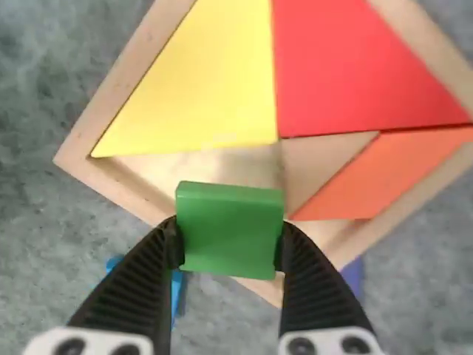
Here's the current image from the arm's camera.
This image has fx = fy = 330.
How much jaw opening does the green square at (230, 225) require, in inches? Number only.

1.3

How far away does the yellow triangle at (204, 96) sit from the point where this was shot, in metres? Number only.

0.116

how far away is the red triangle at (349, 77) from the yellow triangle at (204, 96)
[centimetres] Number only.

4.9

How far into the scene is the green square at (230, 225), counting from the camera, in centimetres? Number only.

10.8

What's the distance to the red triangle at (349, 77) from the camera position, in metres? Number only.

0.111

